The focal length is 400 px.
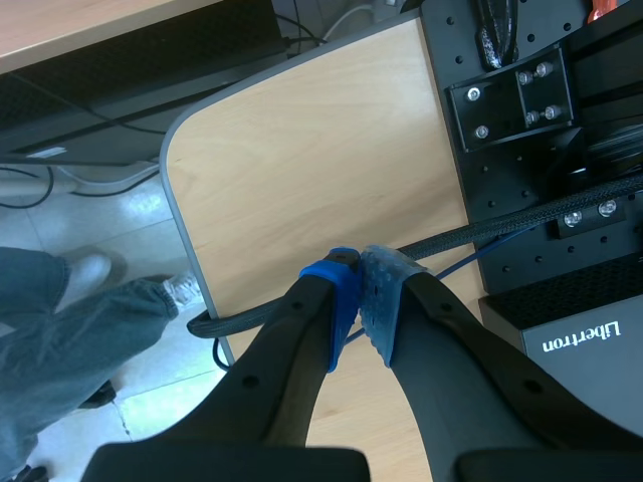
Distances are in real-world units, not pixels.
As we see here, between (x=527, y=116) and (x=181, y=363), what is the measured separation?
43.04 inches

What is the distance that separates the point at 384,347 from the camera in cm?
11.5

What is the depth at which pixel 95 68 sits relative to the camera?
1.504ft

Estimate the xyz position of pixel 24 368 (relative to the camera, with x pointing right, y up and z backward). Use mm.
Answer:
(-516, -206, -674)

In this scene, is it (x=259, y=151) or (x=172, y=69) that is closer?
(x=259, y=151)

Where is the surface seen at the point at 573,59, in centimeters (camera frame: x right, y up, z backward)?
(16.0, 12.1, -25.0)

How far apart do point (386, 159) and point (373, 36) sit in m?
0.10

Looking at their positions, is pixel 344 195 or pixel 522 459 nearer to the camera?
pixel 522 459

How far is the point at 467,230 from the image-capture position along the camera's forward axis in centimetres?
30.2

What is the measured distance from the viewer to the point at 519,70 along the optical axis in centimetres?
28.9

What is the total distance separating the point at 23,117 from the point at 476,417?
60.7cm

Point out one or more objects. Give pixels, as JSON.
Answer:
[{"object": "black cable", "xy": [482, 233]}]

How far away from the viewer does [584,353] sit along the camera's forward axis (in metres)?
0.28

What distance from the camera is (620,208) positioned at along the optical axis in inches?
12.64

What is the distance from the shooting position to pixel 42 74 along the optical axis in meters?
0.44

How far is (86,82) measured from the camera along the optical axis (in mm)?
465

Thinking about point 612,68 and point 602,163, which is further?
point 602,163

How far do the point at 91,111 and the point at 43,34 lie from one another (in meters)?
0.19
